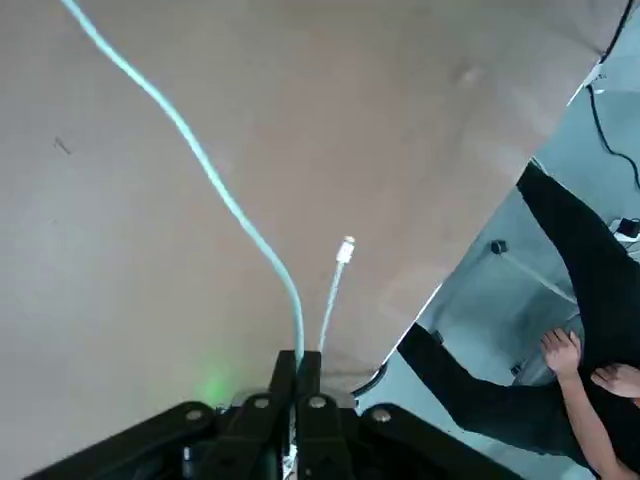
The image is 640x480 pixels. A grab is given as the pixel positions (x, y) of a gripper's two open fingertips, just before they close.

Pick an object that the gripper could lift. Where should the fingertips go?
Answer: [[211, 193], [232, 181]]

